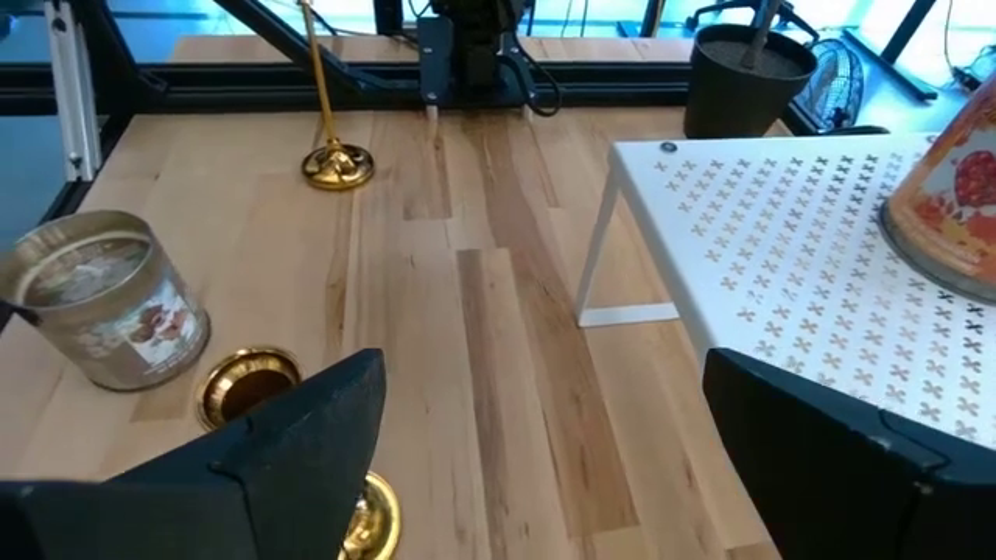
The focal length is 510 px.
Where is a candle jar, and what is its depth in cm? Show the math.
Pixel: (91, 285)
Edge pixels: (59, 348), (161, 245)
Span in the image = √((161 − 59)² + (348 − 245)²) = 145 px
Real span ≈ 7.8 cm
Depth = focal length × real span / span in the image = 510 × 7.8 / 145 = 27.4 cm
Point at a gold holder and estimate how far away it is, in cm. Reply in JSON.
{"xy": [257, 372], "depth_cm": 16.7}
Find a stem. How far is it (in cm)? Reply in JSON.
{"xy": [749, 61], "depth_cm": 50.3}
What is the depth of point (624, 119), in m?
0.580
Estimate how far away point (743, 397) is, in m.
0.093
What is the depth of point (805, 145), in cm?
28.5
